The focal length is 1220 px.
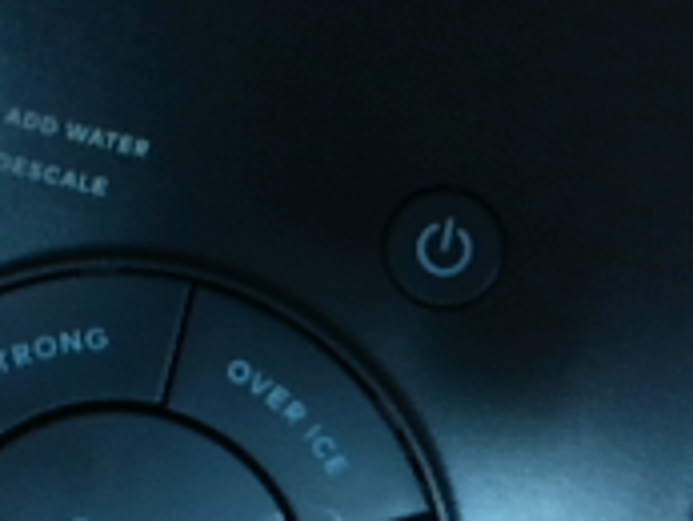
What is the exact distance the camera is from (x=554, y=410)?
0.12 m

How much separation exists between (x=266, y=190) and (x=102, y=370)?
0.02 metres

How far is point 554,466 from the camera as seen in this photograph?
4.85 inches

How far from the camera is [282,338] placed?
0.12 metres

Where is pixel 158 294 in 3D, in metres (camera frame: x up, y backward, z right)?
(-0.003, -0.121, -0.019)

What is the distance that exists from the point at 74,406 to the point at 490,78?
0.175 ft

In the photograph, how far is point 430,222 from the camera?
0.12 m

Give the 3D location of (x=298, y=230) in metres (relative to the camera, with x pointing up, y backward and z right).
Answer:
(0.003, -0.123, -0.005)

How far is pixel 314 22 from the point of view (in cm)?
12.4

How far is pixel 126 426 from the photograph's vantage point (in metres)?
0.12

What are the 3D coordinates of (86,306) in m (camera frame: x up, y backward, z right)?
(-0.005, -0.121, -0.026)

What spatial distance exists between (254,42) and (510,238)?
1.28 inches

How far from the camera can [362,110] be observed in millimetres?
124

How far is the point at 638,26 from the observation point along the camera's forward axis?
12.5 centimetres

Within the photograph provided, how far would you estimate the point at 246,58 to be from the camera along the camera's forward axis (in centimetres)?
12.4

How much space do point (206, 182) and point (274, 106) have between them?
0.01 meters
